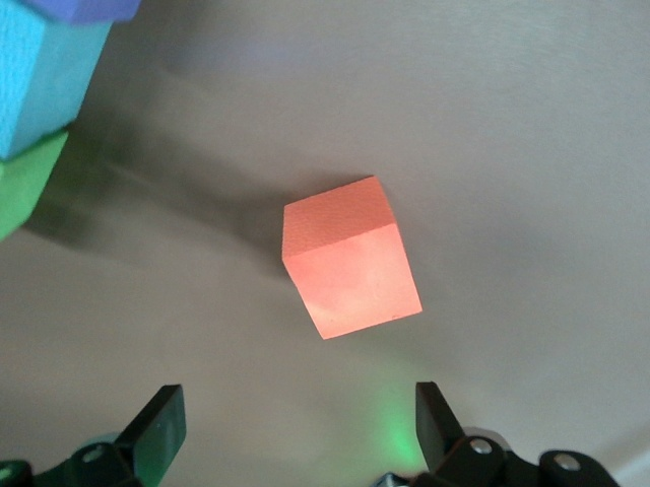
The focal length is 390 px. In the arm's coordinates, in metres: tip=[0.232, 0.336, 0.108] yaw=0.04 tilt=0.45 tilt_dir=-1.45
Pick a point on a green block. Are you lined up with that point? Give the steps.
Green block: pixel (25, 172)
Spot straight below the gripper: (302, 306)
Offset right in the picture ~ -0.126 m
Offset up in the picture ~ 0.070 m
Picture right, in the arm's axes = (cos(yaw), sin(yaw)) = (cos(0.04), sin(0.04)) = (0.999, 0.040)
Picture up, in the arm's axes = (-sin(yaw), cos(yaw)) = (-0.040, 0.999)
Move = offset right * picture right + offset up * picture up = -0.126 * (0.999, 0.040) + 0.070 * (-0.040, 0.999) = (-0.129, 0.065) m
Goal = tip + move = (0.232, 0.336) + (-0.129, 0.065) = (0.103, 0.401) m
Length of the move = sqrt((-0.129)**2 + 0.065**2) = 0.144 m
Lined up (within 0.02 m)? 0.144 >= 0.02, so no
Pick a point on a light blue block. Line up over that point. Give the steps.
Light blue block: pixel (48, 56)
Spot straight below the gripper: (302, 306)
Offset right in the picture ~ -0.087 m
Offset up in the picture ~ 0.121 m
Picture right, in the arm's axes = (cos(yaw), sin(yaw)) = (cos(0.04), sin(0.04)) = (0.999, 0.040)
Picture up, in the arm's axes = (-sin(yaw), cos(yaw)) = (-0.040, 0.999)
Move = offset right * picture right + offset up * picture up = -0.087 * (0.999, 0.040) + 0.121 * (-0.040, 0.999) = (-0.092, 0.117) m
Goal = tip + move = (0.232, 0.336) + (-0.092, 0.117) = (0.140, 0.453) m
Length of the move = sqrt((-0.092)**2 + 0.117**2) = 0.149 m
Already lined up (within 0.02 m)? 0.149 >= 0.02, so no
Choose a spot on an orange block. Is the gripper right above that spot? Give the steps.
Orange block: pixel (343, 256)
Spot straight below the gripper: (302, 306)
Offset right in the picture ~ 0.021 m
Offset up in the picture ~ 0.031 m
Picture right, in the arm's axes = (cos(yaw), sin(yaw)) = (cos(0.04), sin(0.04)) = (0.999, 0.040)
Picture up, in the arm's axes = (-sin(yaw), cos(yaw)) = (-0.040, 0.999)
Move = offset right * picture right + offset up * picture up = 0.021 * (0.999, 0.040) + 0.031 * (-0.040, 0.999) = (0.020, 0.032) m
Goal = tip + move = (0.232, 0.336) + (0.020, 0.032) = (0.252, 0.368) m
Length of the move = sqrt(0.020**2 + 0.032**2) = 0.038 m
Lined up (within 0.02 m)? 0.038 >= 0.02, so no
